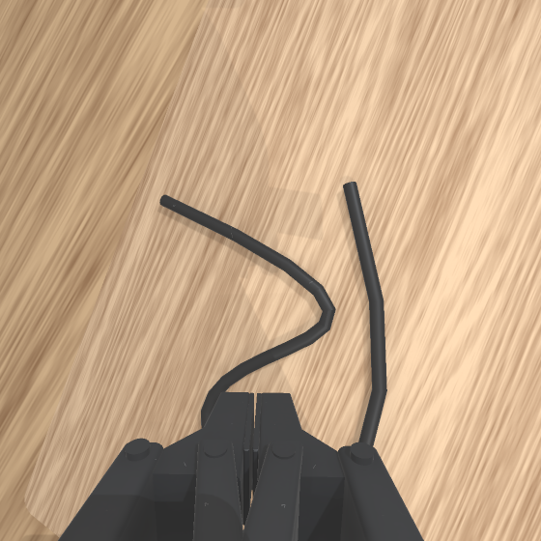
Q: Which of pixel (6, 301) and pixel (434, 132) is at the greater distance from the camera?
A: Pixel (6, 301), it's more distant.
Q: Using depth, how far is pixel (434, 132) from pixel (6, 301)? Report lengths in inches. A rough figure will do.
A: Best guess: 10 inches.
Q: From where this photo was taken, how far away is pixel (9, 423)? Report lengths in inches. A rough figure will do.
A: The camera is 9 inches from pixel (9, 423).
